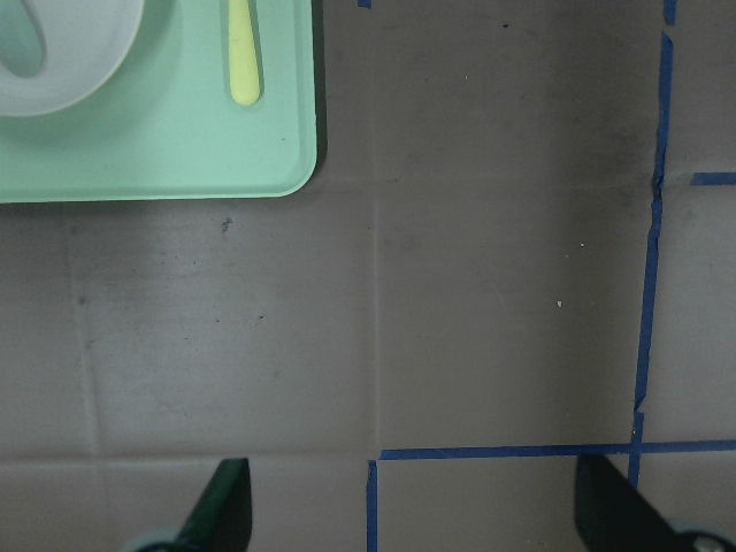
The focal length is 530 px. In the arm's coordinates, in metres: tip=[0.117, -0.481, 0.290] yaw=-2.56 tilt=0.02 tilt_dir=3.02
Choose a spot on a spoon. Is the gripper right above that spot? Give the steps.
Spoon: at (21, 43)
Spot straight below the gripper: (381, 305)
Offset right in the image ≈ -0.270 m
Offset up in the image ≈ 0.213 m
Image right, in the arm's axes = (cos(yaw), sin(yaw)) = (cos(-2.56), sin(-2.56)) = (-0.836, -0.549)
Image up, in the arm's axes = (-sin(yaw), cos(yaw)) = (0.549, -0.836)
Move = offset right × image right + offset up × image up = -0.270 × (-0.836, -0.549) + 0.213 × (0.549, -0.836) = (0.343, -0.030) m
Target = tip + move = (0.117, -0.481) + (0.343, -0.030) = (0.460, -0.511) m
Length of the move = √(0.343² + (-0.030)²) = 0.344 m
Lined up (within 0.02 m)? 0.344 ≥ 0.02, so no
